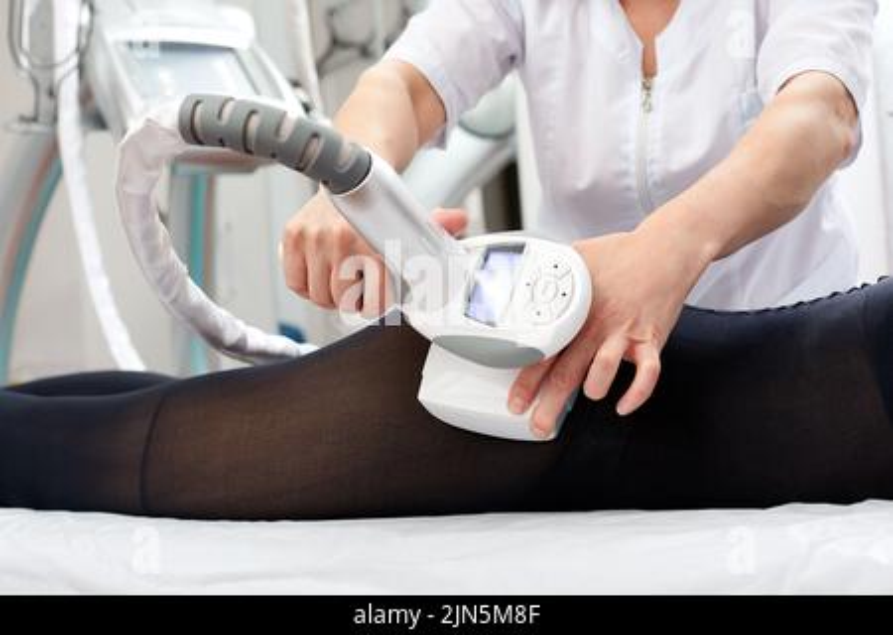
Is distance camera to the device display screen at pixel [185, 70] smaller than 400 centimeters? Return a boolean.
True
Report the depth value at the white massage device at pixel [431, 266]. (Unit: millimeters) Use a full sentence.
The white massage device at pixel [431, 266] is at a depth of 1202 millimeters.
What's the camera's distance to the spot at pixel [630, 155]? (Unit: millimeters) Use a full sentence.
The distance from the camera to the spot at pixel [630, 155] is 1665 millimeters.
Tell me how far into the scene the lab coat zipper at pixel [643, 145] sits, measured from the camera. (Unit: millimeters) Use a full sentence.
The depth of the lab coat zipper at pixel [643, 145] is 1653 millimeters.
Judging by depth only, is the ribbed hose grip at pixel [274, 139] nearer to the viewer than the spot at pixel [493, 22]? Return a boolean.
True
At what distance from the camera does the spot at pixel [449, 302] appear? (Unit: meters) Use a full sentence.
Relative to the camera, the spot at pixel [449, 302] sits at a depth of 1.194 meters.
